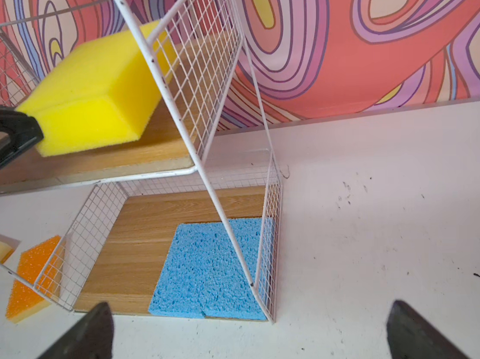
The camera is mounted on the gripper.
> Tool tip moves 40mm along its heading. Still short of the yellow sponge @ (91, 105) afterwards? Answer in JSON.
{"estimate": true}
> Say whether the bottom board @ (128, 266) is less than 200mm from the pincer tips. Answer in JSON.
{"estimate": false}
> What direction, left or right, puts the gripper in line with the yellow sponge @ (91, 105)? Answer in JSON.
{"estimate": "left"}
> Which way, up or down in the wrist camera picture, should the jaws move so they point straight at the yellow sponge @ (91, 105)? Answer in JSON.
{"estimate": "up"}
